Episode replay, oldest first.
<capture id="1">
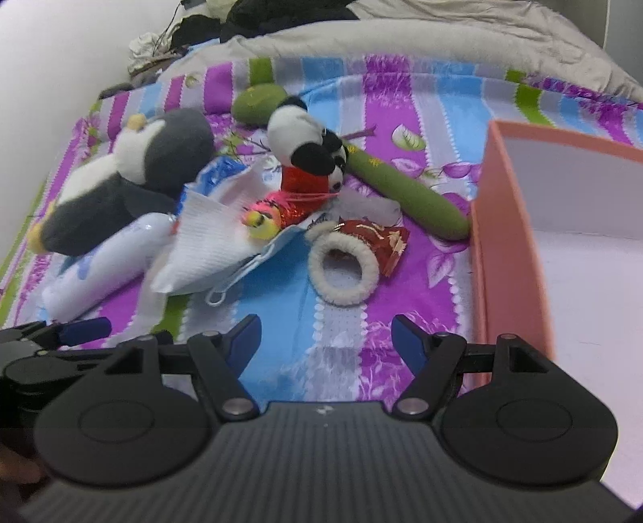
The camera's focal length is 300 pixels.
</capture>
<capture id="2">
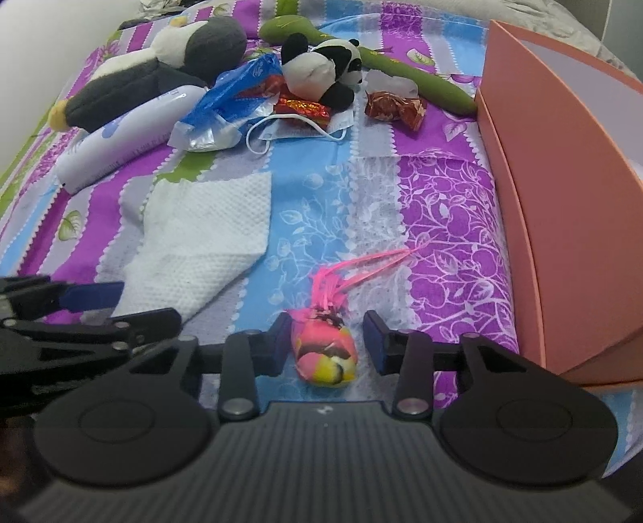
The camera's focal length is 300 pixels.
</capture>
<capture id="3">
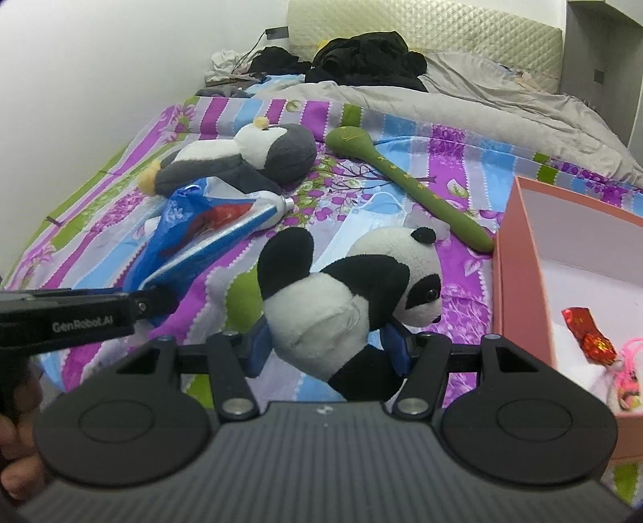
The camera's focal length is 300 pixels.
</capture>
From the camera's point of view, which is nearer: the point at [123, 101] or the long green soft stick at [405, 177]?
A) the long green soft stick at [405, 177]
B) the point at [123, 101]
A
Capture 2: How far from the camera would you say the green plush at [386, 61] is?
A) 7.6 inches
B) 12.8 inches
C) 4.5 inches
B
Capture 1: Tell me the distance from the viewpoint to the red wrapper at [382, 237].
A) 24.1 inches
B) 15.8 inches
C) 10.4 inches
C
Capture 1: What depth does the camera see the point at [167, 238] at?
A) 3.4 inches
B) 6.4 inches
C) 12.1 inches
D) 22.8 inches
C
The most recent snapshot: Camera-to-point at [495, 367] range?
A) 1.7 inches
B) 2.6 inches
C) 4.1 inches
B
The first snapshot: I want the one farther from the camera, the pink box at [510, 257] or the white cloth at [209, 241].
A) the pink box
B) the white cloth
B
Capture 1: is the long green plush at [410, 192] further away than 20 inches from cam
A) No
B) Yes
A
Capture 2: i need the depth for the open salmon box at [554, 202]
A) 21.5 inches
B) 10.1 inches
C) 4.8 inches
C
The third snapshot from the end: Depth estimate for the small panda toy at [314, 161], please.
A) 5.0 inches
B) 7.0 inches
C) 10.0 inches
C
